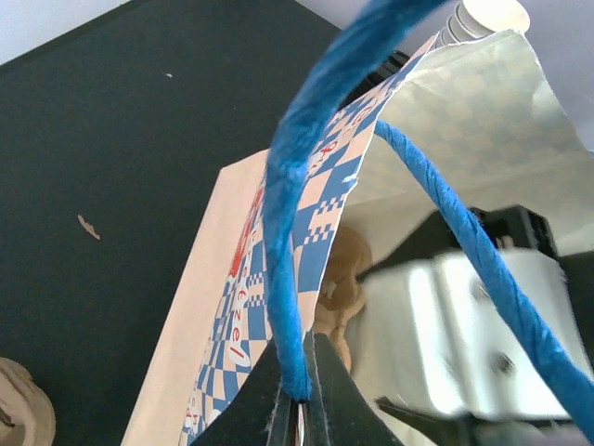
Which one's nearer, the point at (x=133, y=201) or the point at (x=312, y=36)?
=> the point at (x=133, y=201)
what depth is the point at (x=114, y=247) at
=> 41.4 cm
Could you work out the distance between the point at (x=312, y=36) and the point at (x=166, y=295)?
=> 51.0 cm
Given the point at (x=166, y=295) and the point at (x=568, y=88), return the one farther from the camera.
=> the point at (x=568, y=88)
